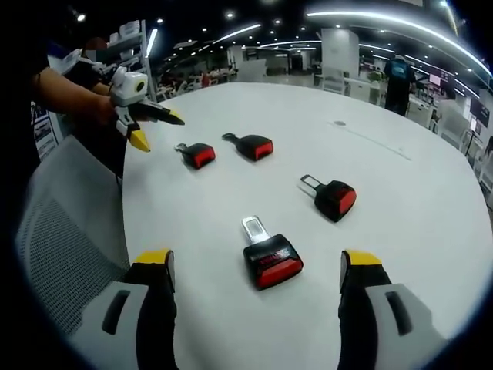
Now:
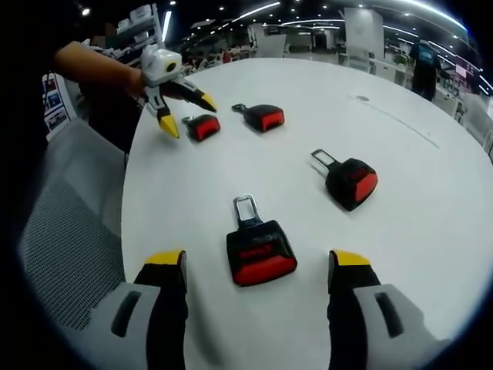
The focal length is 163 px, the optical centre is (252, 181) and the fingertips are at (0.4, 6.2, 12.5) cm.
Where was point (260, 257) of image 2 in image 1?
[275, 262]
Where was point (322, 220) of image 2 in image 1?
[315, 231]
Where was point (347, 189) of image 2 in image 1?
[333, 205]
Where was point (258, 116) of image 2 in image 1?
[251, 147]
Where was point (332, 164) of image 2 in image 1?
[318, 186]
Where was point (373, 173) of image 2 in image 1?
[352, 191]
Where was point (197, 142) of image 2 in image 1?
[195, 170]
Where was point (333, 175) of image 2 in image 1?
[320, 195]
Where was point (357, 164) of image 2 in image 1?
[339, 185]
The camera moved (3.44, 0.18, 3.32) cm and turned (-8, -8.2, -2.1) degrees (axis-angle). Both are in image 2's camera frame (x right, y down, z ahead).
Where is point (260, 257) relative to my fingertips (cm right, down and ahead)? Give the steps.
Match in image 1: (275, 262)
Lens distortion: small
With the camera's turn undone = (275, 262) rotated by (8, 8.2, 2.1) degrees = (295, 238)
Disparity in x = 295 - 260 = 35 px
Pixels from centre = 295 - 252 = 43 px
Depth = (focal length · move right - pixels from centre · move ahead) / disparity = (163 · 3.44 - 43 · 3.32) / 35 = (560.72 - 142.76) / 35 = 417.96 / 35 = 11.9 cm
Right of the camera ≈ 0.7 cm
Down from the camera ≈ 6.0 cm
Offset = (right, down, depth) - fingertips = (0.7, 6.0, 11.9) - (0.4, 6.2, 12.5) = (0.3, -0.2, -0.6) cm
Would the fingertips close on that exact spot? yes
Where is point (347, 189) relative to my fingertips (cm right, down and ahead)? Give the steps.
Match in image 1: (333, 205)
Lens distortion: too large to triangulate
Estimated depth ≈ 14.3 cm
Right of the camera ≈ 9.5 cm
Down from the camera ≈ 0.8 cm
Offset = (right, down, depth) - fingertips = (9.5, 0.8, 14.3) - (0.4, 6.2, 12.5) = (9.1, -5.4, 1.8) cm
Would the fingertips close on that exact spot? no
